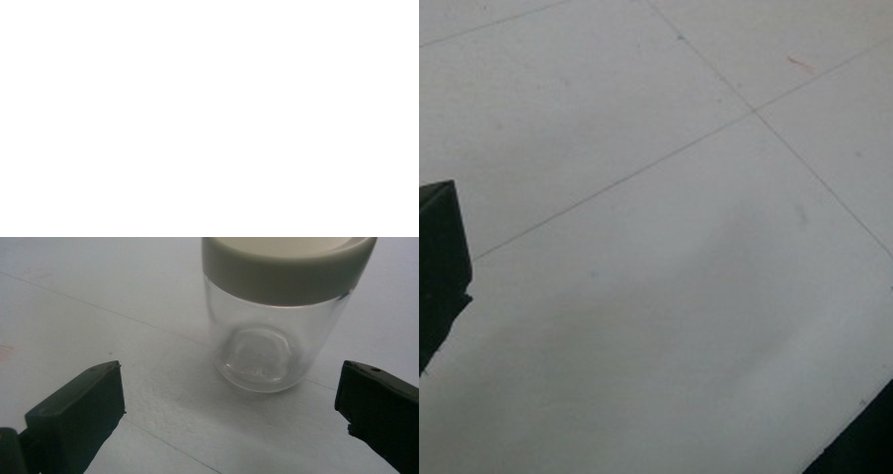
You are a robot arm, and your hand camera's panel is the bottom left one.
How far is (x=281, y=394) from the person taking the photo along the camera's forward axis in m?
0.17

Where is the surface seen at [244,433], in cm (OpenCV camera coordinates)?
(2.5, 5.6, 15.4)

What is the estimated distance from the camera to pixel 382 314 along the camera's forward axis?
0.696ft

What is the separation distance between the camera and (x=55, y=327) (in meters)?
0.24

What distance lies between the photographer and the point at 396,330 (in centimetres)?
19.9

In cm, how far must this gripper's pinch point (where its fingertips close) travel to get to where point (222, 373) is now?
7.3

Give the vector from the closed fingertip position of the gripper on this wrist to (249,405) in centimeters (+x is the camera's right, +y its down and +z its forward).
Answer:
(2.2, 3.2, 5.4)

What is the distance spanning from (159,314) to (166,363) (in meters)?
0.07

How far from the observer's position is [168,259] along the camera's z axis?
0.31 meters

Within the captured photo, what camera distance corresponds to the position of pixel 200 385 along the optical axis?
179 millimetres

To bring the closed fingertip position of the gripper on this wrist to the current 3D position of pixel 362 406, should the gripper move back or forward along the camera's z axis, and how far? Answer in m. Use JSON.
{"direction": "back", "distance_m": 0.034}

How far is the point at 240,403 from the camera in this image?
0.549ft

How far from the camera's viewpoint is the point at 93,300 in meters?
0.26

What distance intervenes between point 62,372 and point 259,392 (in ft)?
0.58

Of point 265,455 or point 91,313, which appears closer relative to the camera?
point 265,455

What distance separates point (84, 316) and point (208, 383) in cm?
16.9

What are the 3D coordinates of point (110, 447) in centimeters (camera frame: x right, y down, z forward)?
(-7.1, 6.7, 15.4)

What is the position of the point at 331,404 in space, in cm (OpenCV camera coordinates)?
(9.3, 3.7, 16.2)

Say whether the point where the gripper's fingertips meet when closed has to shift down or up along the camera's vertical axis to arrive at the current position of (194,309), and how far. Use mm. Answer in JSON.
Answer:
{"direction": "up", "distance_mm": 57}

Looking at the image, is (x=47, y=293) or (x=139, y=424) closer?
(x=139, y=424)

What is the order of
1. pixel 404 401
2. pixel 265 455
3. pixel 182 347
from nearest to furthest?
pixel 404 401, pixel 265 455, pixel 182 347

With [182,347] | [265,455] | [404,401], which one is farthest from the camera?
[182,347]

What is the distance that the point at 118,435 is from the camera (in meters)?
0.16

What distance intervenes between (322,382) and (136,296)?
22.1 centimetres

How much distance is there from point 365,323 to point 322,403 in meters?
0.10

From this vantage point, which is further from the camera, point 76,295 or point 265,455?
point 76,295

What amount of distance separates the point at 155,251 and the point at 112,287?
0.10 metres
